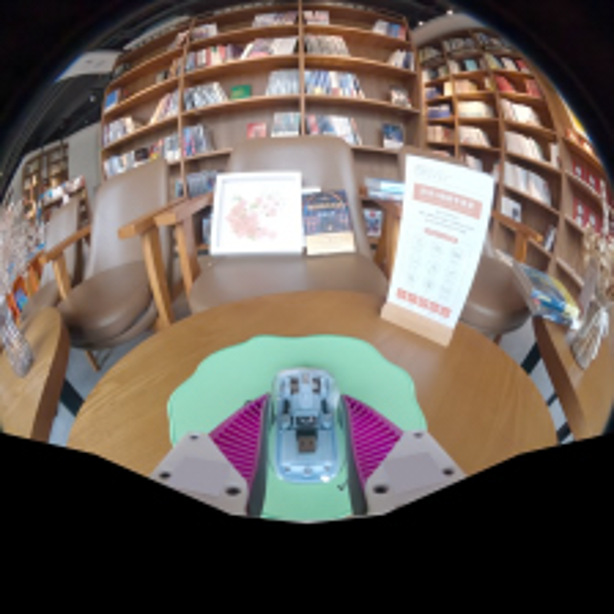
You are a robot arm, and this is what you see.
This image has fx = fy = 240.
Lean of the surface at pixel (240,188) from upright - 29°
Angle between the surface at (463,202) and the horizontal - 90°
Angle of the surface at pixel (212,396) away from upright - 90°
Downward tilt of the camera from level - 36°
